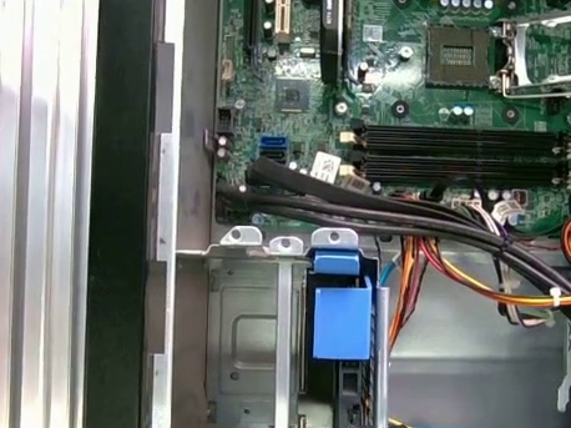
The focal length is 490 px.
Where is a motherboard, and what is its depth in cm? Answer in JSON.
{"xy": [451, 84], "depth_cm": 32.7}
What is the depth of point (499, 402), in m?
0.341
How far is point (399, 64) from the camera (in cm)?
32.7
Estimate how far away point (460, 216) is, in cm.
27.1
